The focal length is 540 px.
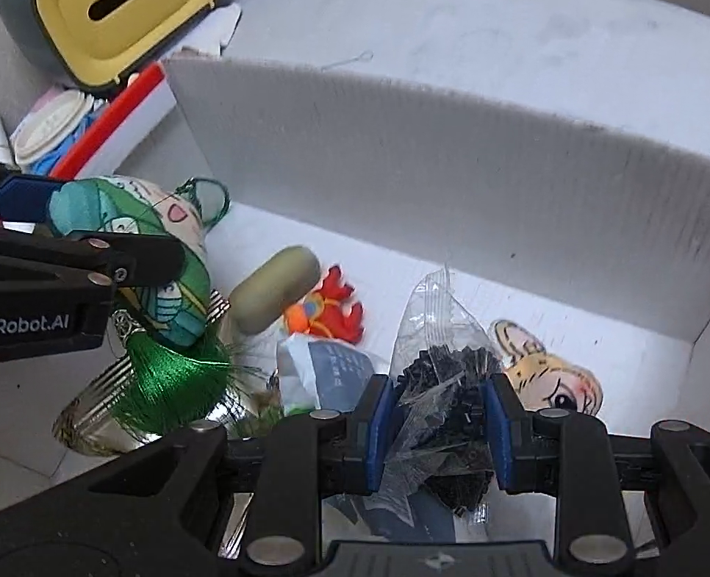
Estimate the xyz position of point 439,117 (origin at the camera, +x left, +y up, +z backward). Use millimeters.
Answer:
(-30, 63, -195)

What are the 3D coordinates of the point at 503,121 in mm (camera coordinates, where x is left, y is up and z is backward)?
(-50, 58, -179)

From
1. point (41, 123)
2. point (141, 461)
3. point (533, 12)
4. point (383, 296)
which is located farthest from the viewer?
point (41, 123)

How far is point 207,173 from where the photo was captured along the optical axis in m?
0.308

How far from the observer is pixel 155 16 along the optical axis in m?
0.426

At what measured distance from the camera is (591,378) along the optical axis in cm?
19.9

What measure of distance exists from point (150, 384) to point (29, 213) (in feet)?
0.270

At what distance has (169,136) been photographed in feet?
0.881

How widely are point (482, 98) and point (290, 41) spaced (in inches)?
11.67

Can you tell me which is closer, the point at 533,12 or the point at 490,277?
the point at 490,277

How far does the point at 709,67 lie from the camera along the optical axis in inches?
12.14

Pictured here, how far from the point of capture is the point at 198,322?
212 mm

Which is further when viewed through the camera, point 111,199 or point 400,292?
point 400,292

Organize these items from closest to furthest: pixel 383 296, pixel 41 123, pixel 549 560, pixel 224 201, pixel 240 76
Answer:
pixel 549 560
pixel 240 76
pixel 383 296
pixel 224 201
pixel 41 123

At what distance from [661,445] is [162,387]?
0.567 ft

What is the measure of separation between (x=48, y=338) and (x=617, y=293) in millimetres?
213

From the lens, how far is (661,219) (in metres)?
0.171

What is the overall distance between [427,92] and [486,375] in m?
0.109

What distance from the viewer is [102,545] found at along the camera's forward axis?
0.188 ft

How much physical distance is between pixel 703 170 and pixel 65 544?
0.184 m

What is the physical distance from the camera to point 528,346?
0.210m

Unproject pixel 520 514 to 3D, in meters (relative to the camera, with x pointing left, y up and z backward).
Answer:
(-0.060, -0.086, -0.189)
